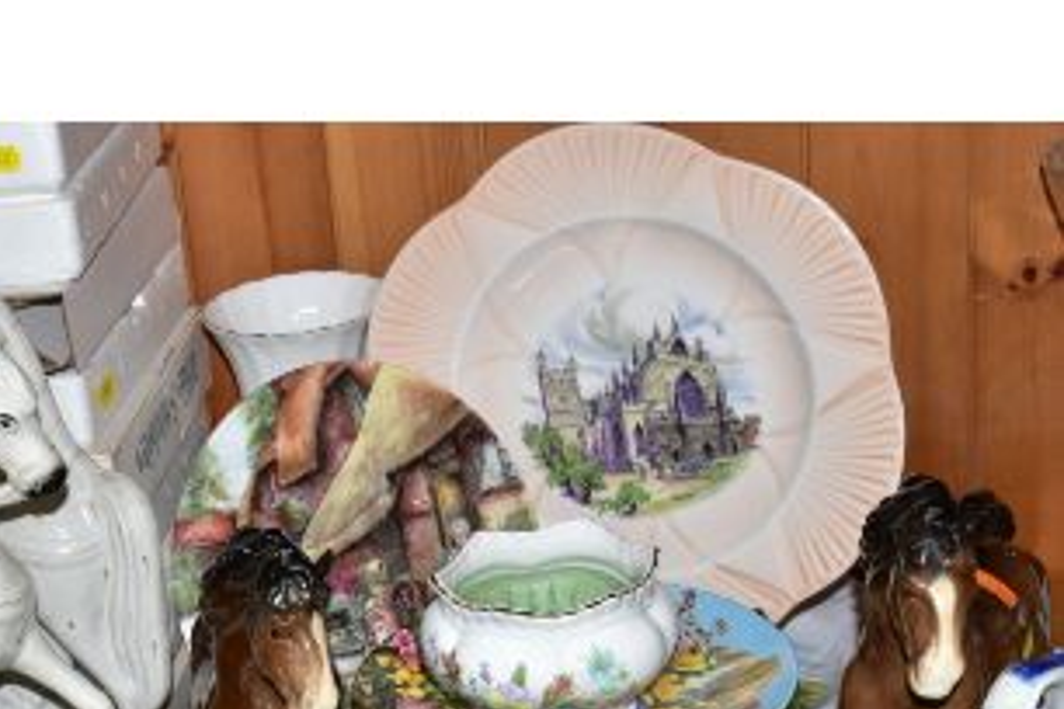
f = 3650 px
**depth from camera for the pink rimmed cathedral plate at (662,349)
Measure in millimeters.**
1805 mm, roughly.

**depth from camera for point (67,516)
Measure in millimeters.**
1726 mm, roughly.

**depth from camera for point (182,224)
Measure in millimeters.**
1924 mm, roughly.

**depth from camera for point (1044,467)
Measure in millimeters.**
1851 mm, roughly.

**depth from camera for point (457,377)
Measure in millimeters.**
1832 mm, roughly.

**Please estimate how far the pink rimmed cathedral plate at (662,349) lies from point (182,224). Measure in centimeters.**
They're about 27.8 cm apart.

